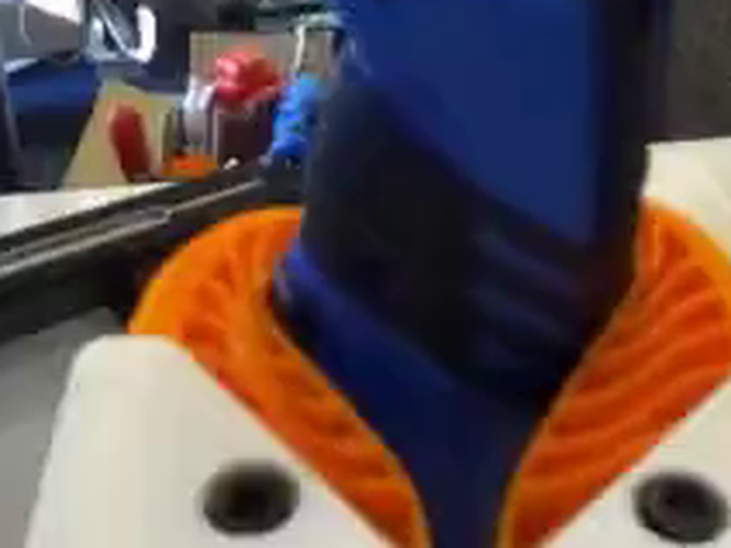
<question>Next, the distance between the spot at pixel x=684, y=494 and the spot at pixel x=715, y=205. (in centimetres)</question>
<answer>80.7 centimetres</answer>
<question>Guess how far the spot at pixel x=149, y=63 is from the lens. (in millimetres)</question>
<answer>Approximately 2692 millimetres.</answer>
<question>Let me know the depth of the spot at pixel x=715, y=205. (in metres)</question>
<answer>Looks like 0.891 metres.</answer>
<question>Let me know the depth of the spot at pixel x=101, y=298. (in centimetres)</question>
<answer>29.0 centimetres.</answer>
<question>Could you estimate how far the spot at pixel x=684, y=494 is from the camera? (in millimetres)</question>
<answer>The depth is 118 millimetres.</answer>
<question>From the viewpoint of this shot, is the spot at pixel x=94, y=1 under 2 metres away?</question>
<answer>No</answer>
